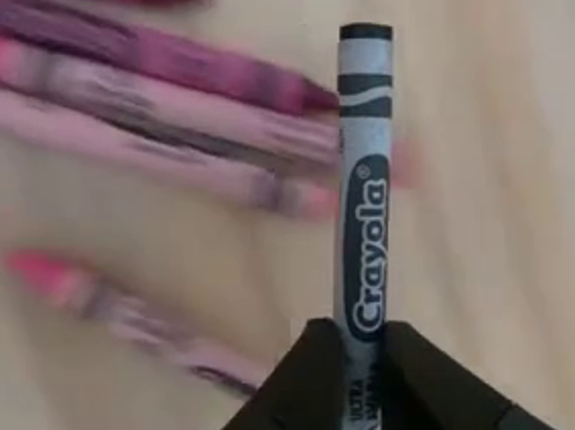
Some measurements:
Guess how far the surface at (419, 218) is from the lens. (Unit: inches) 5.5
the depth at the surface at (216, 274), in inches? 5.4
Tell me the distance from the viewpoint to the surface at (573, 272). (Unit: inches) 5.7
What depth does the camera see the surface at (535, 195) at, in inches? 5.6
Please report the distance between the lens and the surface at (155, 195). (Unit: inches) 5.3
What's the range from the camera to the surface at (466, 216), in inches? 5.5
How far off is the surface at (129, 57) from whoever took this picture, in inches? 4.9
